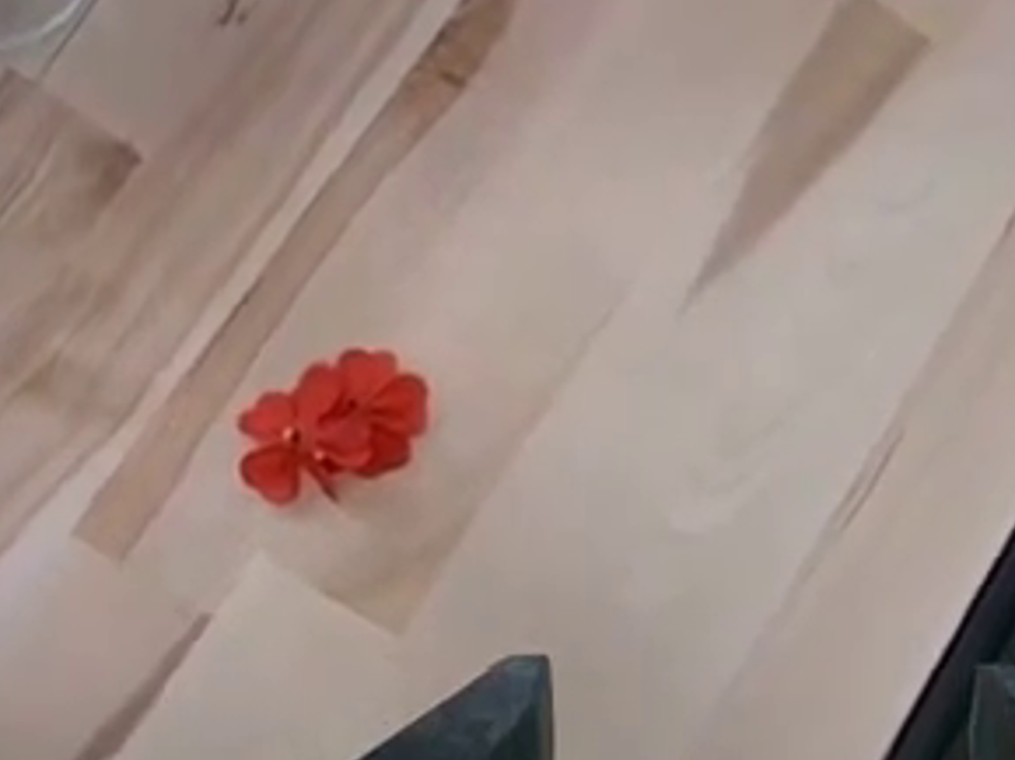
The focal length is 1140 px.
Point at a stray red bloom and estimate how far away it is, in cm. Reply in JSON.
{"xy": [330, 429], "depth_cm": 31.0}
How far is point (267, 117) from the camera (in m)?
0.322
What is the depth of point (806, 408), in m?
0.344
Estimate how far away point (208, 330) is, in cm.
31.5
